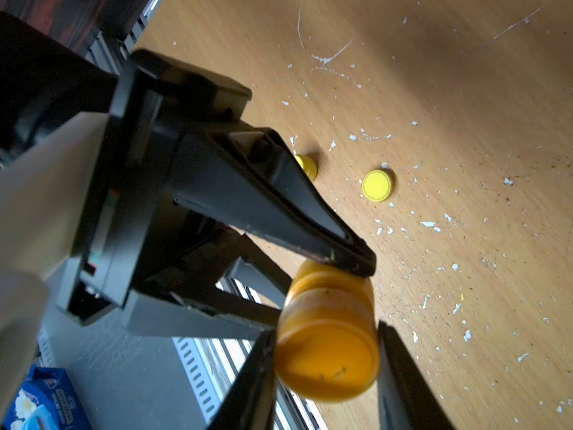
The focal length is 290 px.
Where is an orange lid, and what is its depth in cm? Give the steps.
Pixel: (326, 360)
Opposite edges: (278, 321), (379, 348)
Apparent size = √((379 − 278)² + (348 − 321)²) = 105 px
Real size ≈ 3.0 cm
Depth = focal length × real size ÷ apparent size = 290 × 3.0 ÷ 105 = 8.3 cm
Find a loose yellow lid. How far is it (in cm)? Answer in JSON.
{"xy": [378, 185], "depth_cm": 31.2}
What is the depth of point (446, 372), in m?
0.285
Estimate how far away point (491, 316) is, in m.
0.270
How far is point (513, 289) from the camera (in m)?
0.264
